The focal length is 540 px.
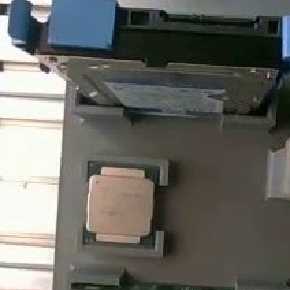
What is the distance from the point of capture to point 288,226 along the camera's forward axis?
0.354 m

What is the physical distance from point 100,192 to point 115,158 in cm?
2.5

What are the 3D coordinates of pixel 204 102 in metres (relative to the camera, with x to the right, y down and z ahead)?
(0.033, -0.024, 0.300)

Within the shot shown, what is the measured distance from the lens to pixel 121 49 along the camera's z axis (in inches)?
8.85

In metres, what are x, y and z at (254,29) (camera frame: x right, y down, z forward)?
(0.044, -0.047, 0.219)

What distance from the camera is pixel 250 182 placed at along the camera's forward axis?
14.19 inches

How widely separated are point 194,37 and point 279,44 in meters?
0.034

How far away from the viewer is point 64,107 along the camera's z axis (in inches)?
15.09

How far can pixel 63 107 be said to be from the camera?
0.383 m

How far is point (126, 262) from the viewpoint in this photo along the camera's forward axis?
365mm

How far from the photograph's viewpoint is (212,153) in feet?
1.197

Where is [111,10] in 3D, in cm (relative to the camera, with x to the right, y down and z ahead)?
(-1.3, -5.4, 22.2)

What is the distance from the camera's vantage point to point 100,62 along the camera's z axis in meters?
0.230

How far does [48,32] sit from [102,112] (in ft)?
0.369

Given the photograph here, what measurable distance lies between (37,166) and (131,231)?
8.5cm

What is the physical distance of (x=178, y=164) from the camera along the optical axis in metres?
0.366
